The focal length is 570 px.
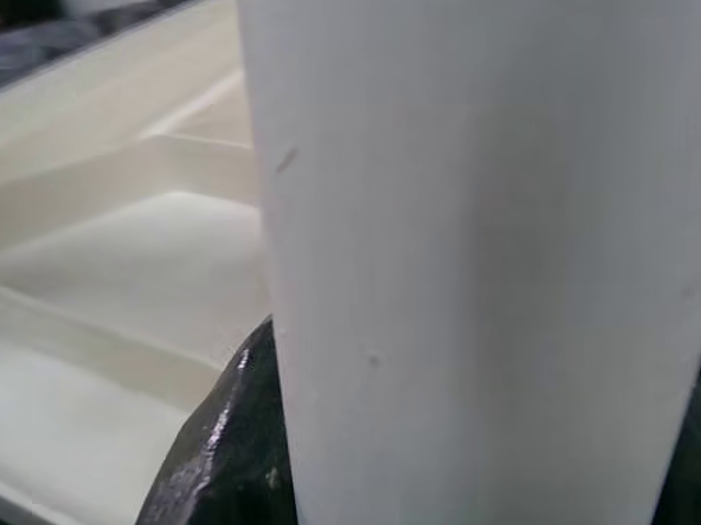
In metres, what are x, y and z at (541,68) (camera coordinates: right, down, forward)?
(0.015, -0.015, 0.043)

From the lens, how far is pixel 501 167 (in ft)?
0.15

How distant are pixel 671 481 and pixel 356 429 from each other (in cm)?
3.3

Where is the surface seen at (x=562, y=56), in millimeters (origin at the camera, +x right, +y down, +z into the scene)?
(17, -16, 43)

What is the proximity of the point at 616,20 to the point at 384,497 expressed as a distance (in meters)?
0.05

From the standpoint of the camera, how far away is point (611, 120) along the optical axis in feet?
0.15

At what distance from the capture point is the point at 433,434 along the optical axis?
5.1cm

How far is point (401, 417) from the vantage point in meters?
0.05

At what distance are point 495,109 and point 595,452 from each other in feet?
0.11

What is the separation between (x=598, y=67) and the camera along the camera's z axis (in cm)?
4.3

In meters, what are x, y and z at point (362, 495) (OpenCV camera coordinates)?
(0.001, 0.023, 0.055)

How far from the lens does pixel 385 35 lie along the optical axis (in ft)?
0.15

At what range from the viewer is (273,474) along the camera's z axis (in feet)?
0.19

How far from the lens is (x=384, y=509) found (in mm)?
55

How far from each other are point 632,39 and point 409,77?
1.8 centimetres

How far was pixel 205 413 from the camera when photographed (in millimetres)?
67

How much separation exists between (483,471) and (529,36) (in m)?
0.04
